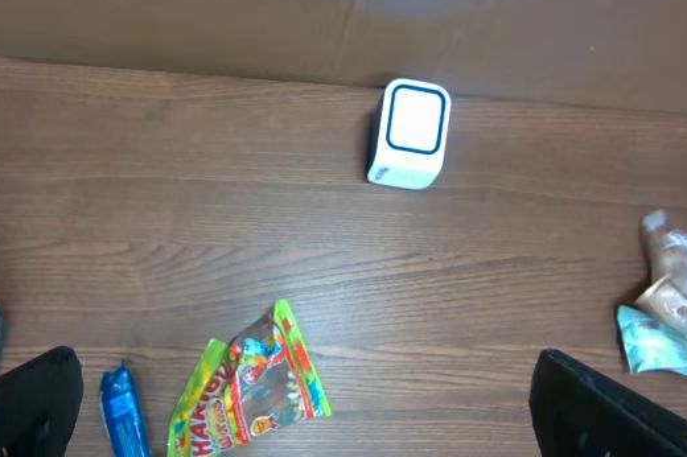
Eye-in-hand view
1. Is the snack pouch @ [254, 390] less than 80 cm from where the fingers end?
Yes
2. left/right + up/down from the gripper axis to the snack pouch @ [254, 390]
Left: 5.1 cm, then down: 28.2 cm
